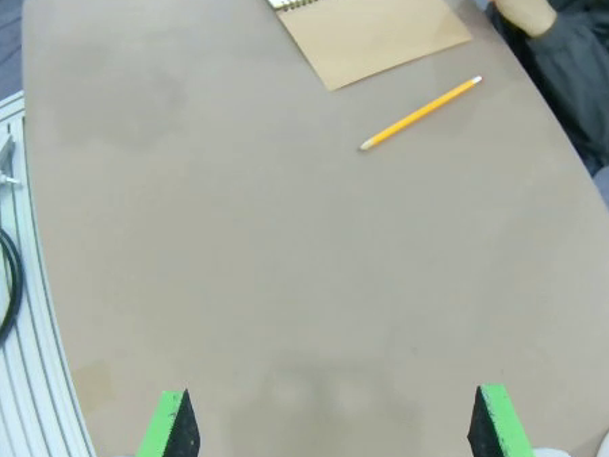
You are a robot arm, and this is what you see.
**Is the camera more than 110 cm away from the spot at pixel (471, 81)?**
Nope.

